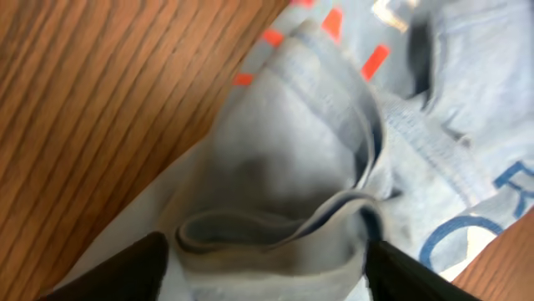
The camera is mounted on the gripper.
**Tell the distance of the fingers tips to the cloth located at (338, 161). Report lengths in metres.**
0.054

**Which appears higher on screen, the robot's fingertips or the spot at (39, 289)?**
the robot's fingertips

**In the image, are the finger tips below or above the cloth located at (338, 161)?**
below

